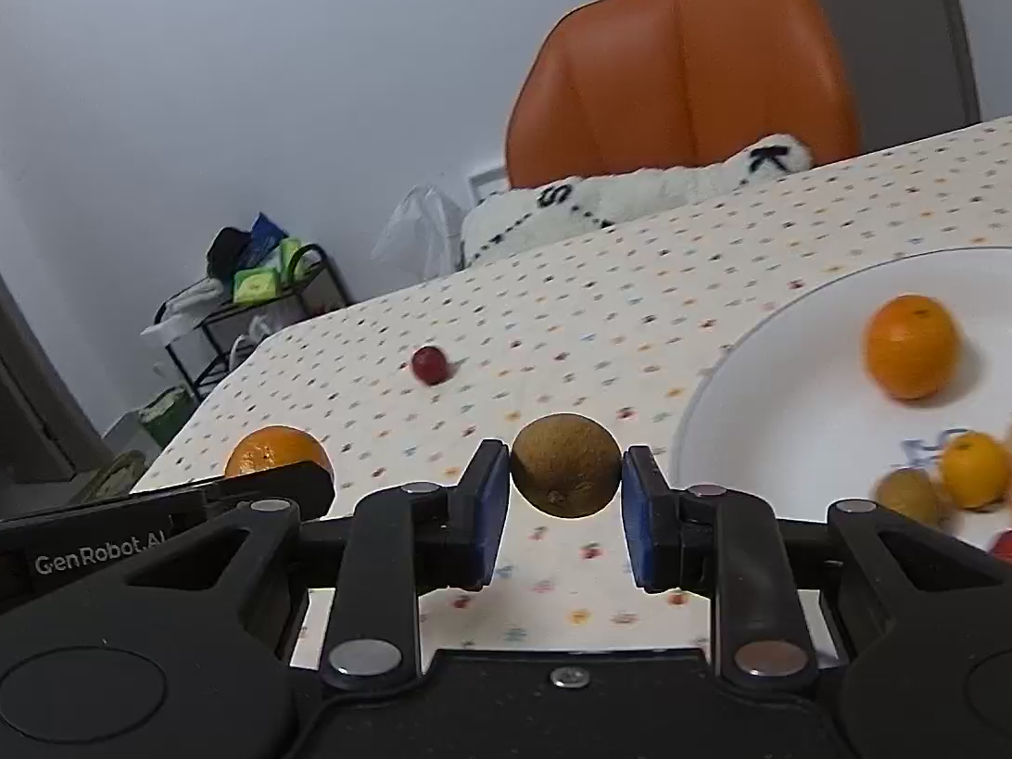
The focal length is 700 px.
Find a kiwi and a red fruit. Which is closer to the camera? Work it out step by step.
Kiwi: at (567, 461), depth ≈ 13.5 cm
Red fruit: at (428, 365), depth ≈ 42.1 cm
Compare the depths: 13.5 < 42.1
Answer: kiwi
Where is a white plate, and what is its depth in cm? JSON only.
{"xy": [789, 423], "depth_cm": 26.0}
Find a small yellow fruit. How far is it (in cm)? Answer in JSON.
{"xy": [974, 465], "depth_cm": 18.9}
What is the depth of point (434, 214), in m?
1.640
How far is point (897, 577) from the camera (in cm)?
6.9
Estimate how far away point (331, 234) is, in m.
1.940
